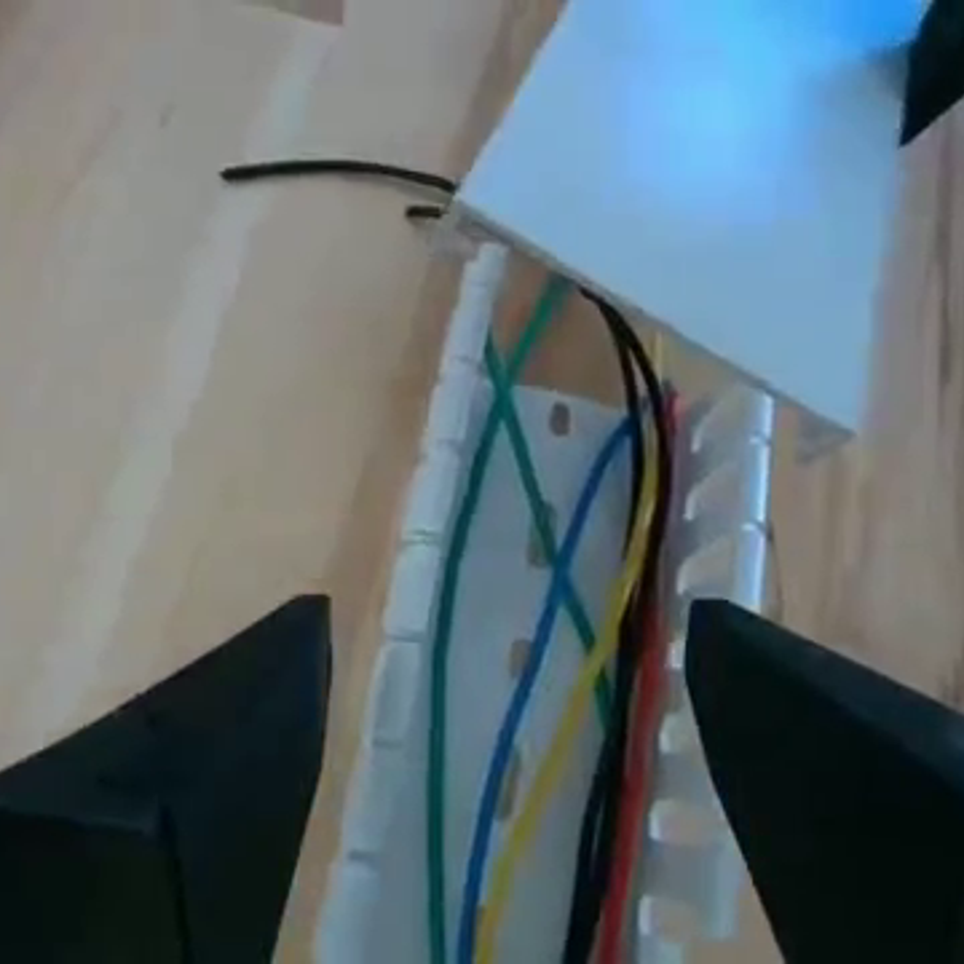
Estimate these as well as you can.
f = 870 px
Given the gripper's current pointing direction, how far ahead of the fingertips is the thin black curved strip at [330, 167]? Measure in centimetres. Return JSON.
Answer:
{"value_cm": 13.2}
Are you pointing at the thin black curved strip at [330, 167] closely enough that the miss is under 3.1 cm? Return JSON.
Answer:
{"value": false}
